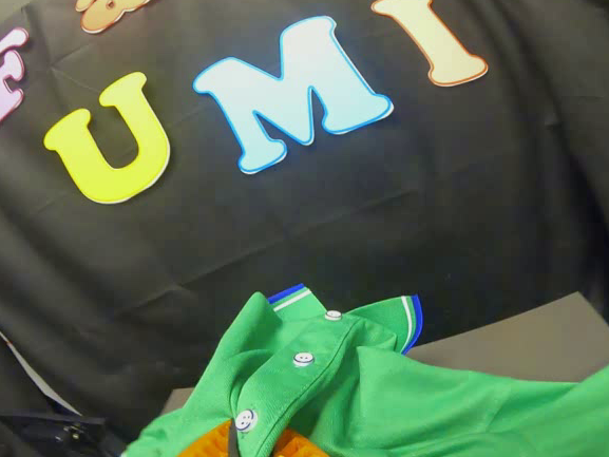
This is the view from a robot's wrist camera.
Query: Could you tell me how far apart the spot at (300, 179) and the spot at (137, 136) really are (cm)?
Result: 39.9
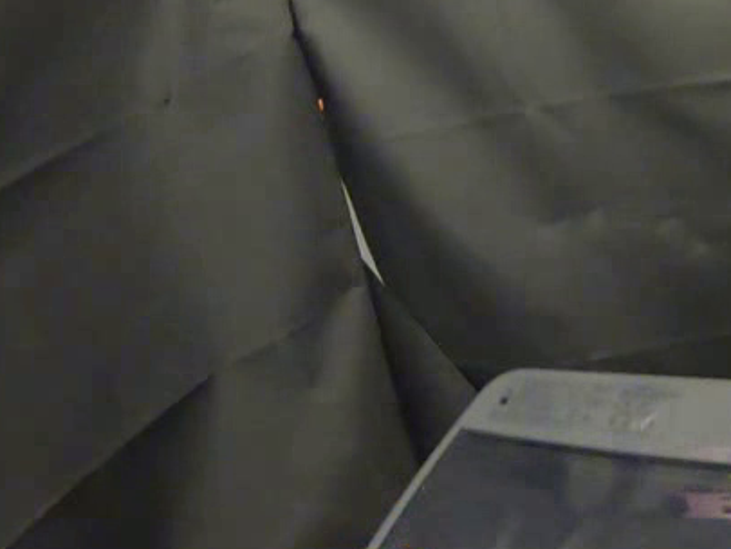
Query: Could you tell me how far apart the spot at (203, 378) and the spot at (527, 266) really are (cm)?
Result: 39.0
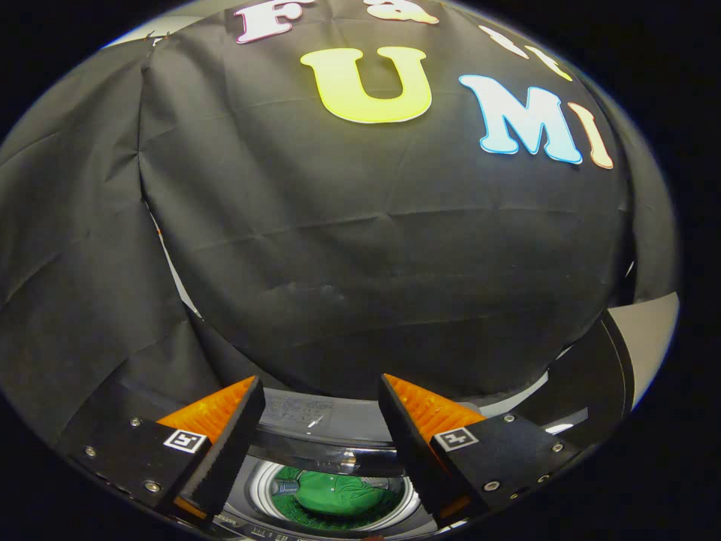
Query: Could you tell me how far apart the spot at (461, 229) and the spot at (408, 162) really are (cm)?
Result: 22.2
